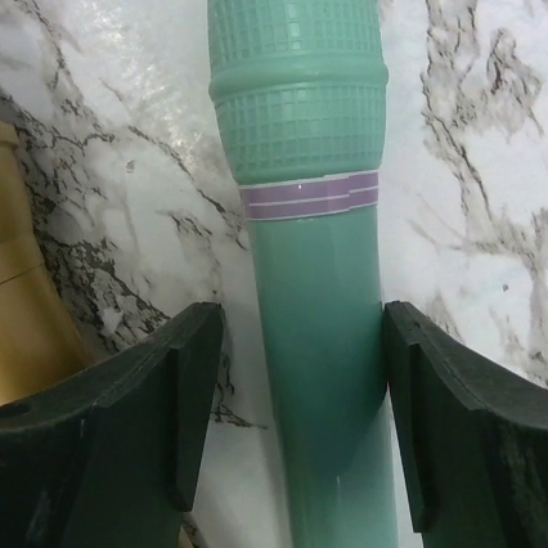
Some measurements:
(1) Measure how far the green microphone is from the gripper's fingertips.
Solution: 7.0 centimeters
